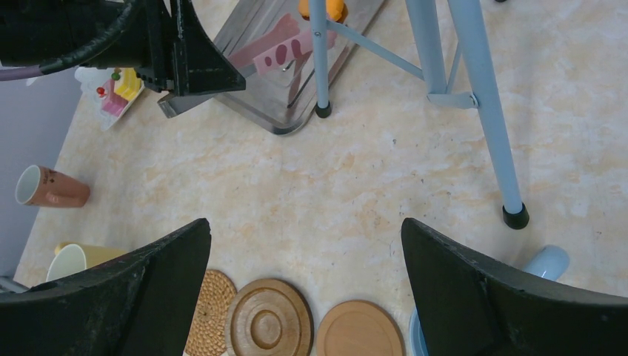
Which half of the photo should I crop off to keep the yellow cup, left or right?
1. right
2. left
1. right

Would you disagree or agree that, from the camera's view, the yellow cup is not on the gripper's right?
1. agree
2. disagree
1. agree

